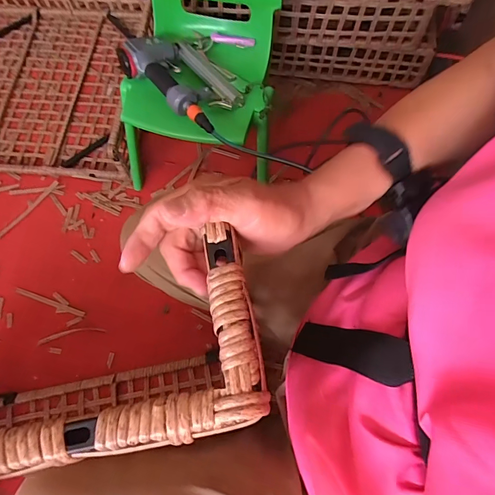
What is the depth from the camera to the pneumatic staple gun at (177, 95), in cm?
72.5
